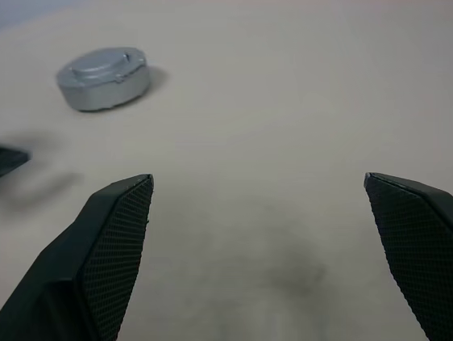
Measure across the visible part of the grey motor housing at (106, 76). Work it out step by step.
Actual span ≈ 8.1 cm
Opposite edges: (62, 92), (145, 64)
Span in the image = √((145 - 62)² + (92 - 64)²) = 88 px
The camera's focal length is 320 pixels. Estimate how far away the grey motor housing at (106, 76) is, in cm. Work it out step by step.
Distance from the camera = focal length · actual span / span in the image = 320 · 8.1 / 88 = 29.5 cm
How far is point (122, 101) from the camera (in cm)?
30.7
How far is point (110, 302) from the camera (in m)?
0.068
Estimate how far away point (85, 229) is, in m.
0.067
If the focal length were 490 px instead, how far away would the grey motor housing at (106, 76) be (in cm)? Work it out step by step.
Distance from the camera = focal length · actual span / span in the image = 490 · 8.1 / 88 = 45.1 cm
